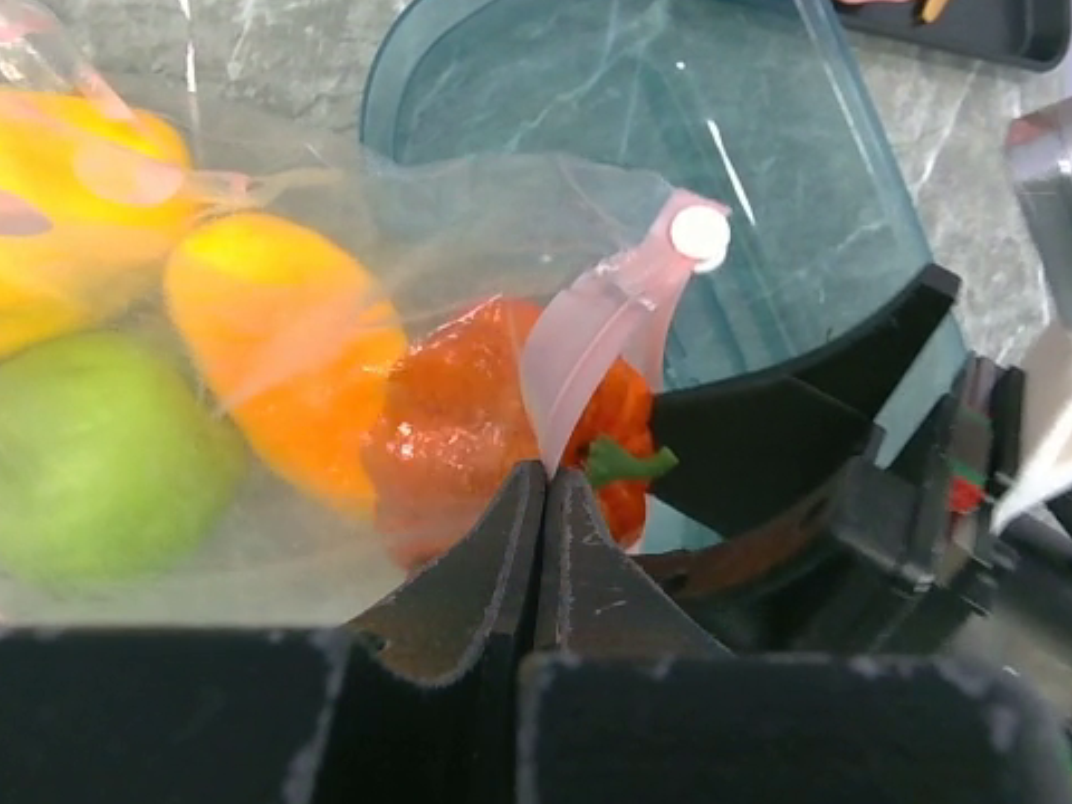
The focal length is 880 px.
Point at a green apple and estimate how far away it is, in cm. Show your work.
Pixel: (103, 467)
Edges: (55, 342), (142, 571)
Size in pixels = sqrt((142 - 55)**2 + (571 - 342)**2) = 245 px
Actual size ~ 7.3 cm
Depth = focal length * actual size / size in pixels = 880 * 7.3 / 245 = 26.2 cm
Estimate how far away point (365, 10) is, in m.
0.380
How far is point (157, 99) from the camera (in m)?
0.340
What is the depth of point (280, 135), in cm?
36.4
